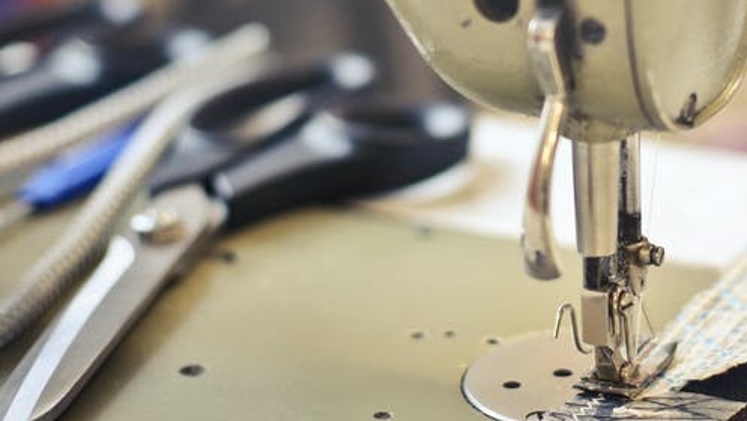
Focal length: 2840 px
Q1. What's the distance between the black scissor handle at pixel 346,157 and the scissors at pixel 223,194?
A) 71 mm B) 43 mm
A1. B

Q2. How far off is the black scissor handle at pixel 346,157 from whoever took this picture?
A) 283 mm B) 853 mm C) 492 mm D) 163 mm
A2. B

